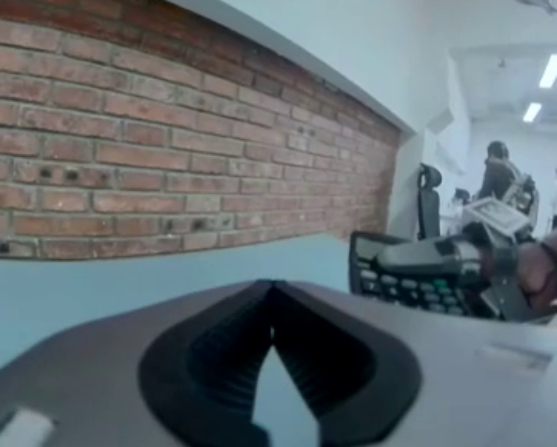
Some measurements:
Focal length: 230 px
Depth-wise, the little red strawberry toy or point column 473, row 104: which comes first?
Not in this picture
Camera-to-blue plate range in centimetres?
No blue plate in view
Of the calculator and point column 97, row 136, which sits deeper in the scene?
Point column 97, row 136
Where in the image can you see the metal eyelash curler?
Not in this picture
